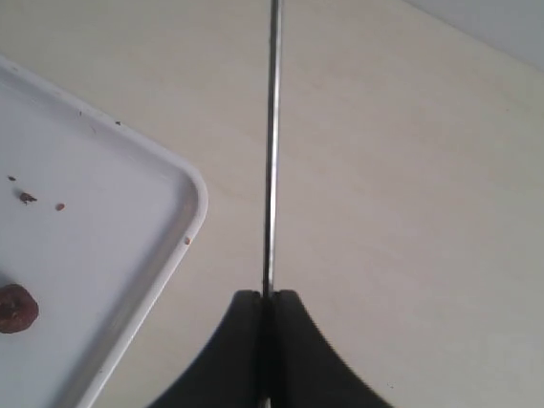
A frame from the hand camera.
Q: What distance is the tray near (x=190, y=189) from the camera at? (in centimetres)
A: 28.1 centimetres
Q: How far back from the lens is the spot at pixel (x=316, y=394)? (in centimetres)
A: 7.4 centimetres
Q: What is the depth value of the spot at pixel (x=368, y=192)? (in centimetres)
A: 30.8 centimetres
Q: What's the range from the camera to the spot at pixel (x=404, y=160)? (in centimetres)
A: 32.0 centimetres
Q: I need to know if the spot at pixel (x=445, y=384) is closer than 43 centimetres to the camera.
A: yep
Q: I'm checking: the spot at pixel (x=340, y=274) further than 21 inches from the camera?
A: nope
